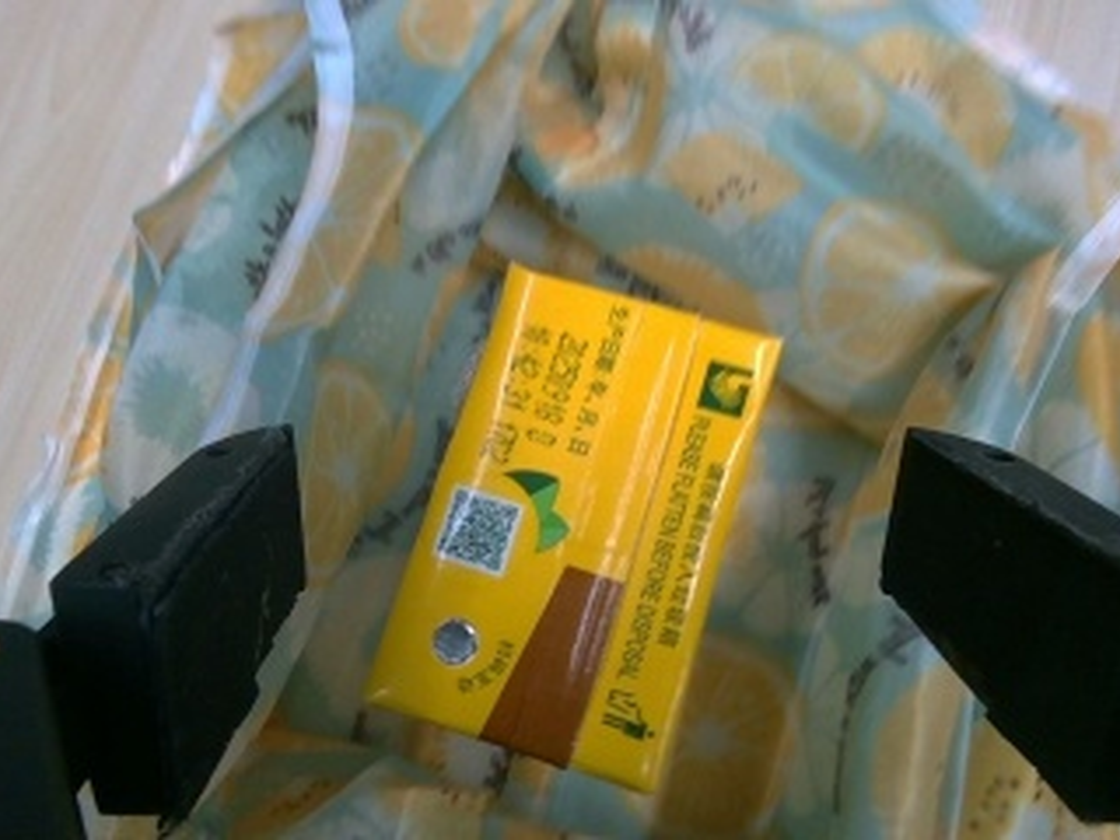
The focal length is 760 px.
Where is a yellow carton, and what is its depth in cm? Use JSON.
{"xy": [551, 603], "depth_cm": 9.8}
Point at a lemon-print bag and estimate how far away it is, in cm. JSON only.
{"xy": [789, 166], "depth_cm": 16.8}
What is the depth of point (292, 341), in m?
0.132
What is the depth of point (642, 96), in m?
0.176
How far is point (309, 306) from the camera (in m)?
0.133
